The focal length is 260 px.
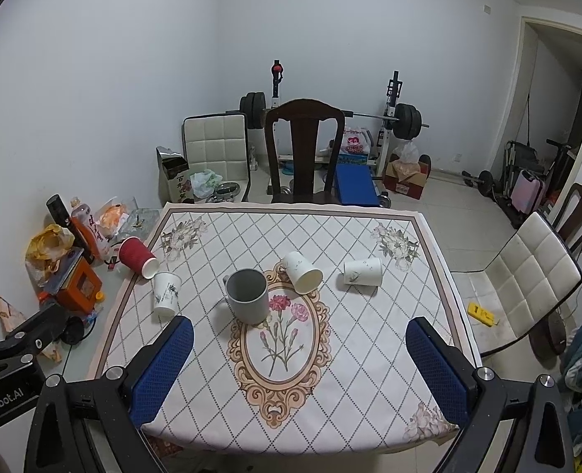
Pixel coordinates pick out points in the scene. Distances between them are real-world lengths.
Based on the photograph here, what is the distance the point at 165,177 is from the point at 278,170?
0.632m

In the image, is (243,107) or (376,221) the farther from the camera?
(243,107)

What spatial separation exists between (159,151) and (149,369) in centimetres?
135.7

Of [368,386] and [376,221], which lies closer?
[368,386]

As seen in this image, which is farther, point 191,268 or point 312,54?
point 312,54

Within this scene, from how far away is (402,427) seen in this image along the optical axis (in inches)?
13.91

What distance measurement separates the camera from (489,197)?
93.63 inches

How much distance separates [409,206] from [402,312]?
1.820 m

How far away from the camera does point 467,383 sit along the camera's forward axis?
58 mm

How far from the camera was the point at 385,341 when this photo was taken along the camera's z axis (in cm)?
49.7

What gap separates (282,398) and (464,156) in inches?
123.62

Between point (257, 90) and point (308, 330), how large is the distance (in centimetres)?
222.3

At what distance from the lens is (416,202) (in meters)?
2.172

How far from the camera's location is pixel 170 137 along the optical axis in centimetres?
127.2

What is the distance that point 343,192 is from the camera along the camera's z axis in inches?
72.04

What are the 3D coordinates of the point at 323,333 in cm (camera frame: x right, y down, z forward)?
(6.8, 20.8, 52.1)

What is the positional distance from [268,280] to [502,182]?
3194 millimetres

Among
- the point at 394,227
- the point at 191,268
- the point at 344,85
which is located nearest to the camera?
the point at 191,268

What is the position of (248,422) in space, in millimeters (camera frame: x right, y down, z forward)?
(-82, 341, 375)

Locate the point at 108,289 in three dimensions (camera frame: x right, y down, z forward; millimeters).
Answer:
(-525, 148, 588)

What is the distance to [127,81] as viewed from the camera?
0.765m

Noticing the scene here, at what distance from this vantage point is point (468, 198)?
2.324m

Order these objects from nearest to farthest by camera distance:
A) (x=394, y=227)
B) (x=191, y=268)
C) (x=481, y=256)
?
(x=191, y=268)
(x=394, y=227)
(x=481, y=256)
